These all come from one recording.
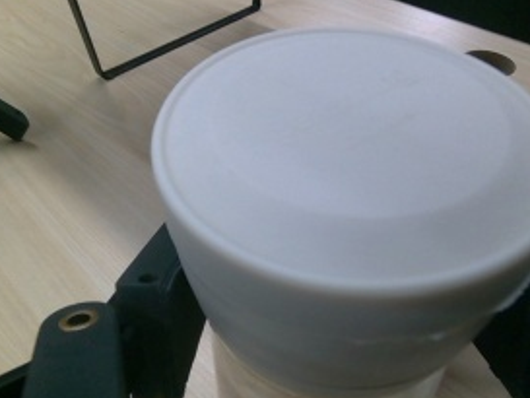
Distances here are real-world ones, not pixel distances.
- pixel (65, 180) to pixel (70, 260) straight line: 4 centimeters.
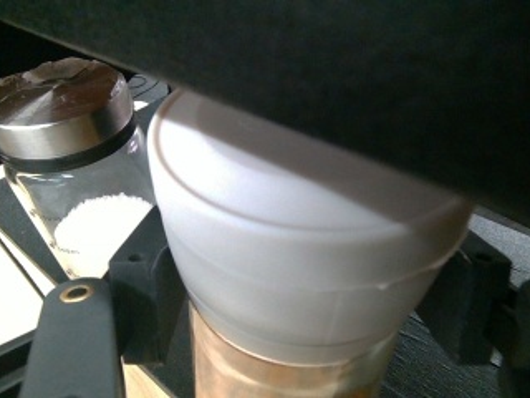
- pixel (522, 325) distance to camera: 6 centimeters.
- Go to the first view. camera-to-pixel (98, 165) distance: 18 centimeters.
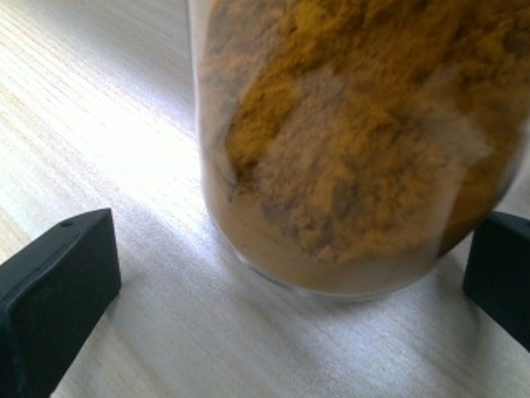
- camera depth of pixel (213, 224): 13 centimeters.
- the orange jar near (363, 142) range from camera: 7 centimeters.
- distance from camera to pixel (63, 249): 7 centimeters.
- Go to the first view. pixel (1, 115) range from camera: 18 centimeters.
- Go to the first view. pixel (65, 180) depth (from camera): 18 centimeters.
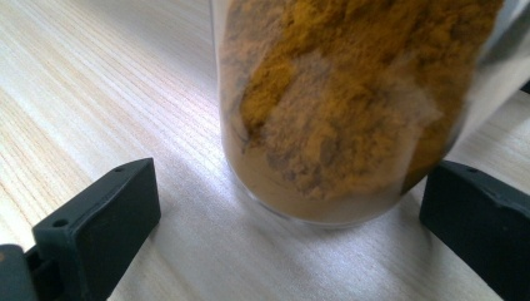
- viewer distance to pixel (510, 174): 14 centimeters.
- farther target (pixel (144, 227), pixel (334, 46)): Pixel (144, 227).
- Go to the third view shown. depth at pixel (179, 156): 15 centimeters.
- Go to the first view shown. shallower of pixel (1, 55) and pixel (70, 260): Pixel (70, 260).
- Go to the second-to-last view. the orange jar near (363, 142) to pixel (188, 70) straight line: 13 centimeters.
